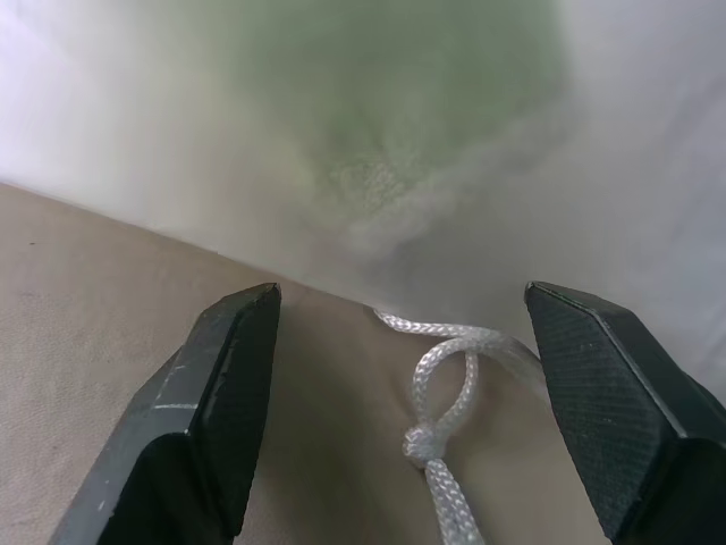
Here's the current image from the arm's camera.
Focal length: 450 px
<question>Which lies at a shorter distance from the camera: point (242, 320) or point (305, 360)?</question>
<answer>Point (242, 320).</answer>
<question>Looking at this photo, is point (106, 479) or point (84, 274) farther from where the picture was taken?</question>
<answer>Point (84, 274).</answer>
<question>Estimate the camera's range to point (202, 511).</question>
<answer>Roughly 2.5in.</answer>
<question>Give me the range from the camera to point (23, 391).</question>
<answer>Roughly 3.3in.</answer>
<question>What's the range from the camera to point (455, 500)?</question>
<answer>Roughly 3.8in.</answer>
